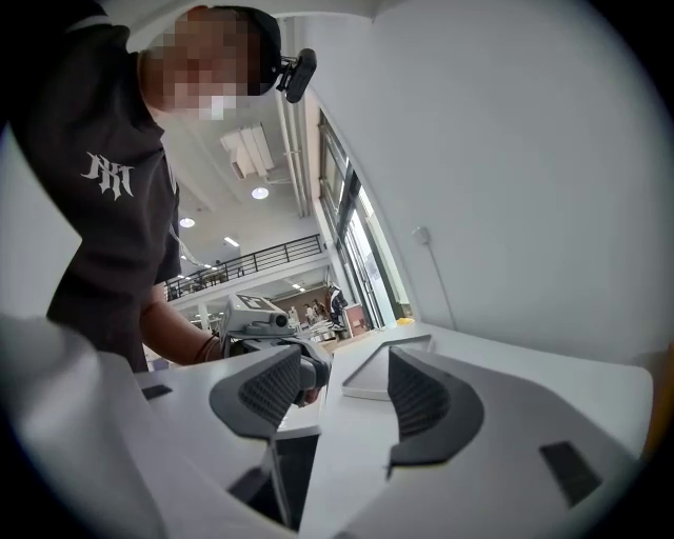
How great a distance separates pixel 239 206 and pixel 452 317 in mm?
7590

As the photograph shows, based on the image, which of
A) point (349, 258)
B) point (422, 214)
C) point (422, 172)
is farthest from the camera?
point (349, 258)

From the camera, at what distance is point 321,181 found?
182.00 inches

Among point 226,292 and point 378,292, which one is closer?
point 378,292

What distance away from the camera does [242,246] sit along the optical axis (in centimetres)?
584.0

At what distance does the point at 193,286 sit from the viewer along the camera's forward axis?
5336 millimetres

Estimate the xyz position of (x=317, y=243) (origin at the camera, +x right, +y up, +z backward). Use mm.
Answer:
(-802, 978, -6089)

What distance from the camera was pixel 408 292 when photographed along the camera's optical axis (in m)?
1.22

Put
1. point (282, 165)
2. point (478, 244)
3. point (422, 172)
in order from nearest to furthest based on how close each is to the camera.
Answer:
point (478, 244)
point (422, 172)
point (282, 165)

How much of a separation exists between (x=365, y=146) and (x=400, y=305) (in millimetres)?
2040

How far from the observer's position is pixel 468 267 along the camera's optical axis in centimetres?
63.6

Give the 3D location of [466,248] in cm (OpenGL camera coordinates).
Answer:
(59.7, 9.3, -62.3)

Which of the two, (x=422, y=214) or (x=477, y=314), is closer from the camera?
(x=477, y=314)

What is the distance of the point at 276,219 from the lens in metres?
6.06

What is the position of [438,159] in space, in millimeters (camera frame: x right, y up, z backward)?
(478, 521, -593)

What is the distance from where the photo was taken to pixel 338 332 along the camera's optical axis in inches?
166.80

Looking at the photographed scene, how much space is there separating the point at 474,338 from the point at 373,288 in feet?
8.26

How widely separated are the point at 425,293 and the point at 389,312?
1.70 meters

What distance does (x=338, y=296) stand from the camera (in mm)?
4520

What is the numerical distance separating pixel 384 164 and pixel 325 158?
3.69m

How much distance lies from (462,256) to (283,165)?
5657 millimetres

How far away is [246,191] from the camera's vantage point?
518.8 cm

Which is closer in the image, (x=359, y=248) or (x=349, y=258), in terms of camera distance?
(x=359, y=248)
